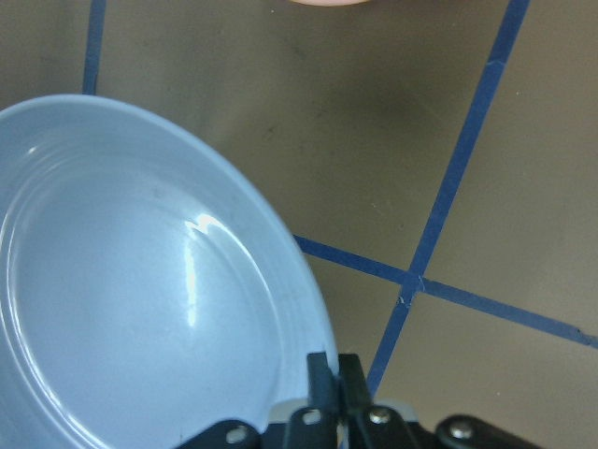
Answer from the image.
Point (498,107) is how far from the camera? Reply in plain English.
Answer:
The camera is 24.1 cm from point (498,107).
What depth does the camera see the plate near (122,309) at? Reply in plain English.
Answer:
The camera is 17.4 cm from the plate near (122,309).
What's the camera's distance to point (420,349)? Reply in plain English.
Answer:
28.6 cm, roughly.
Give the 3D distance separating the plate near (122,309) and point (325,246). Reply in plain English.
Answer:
I get 13.9 cm.
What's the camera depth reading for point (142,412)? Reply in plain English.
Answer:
Estimated at 17.8 cm.
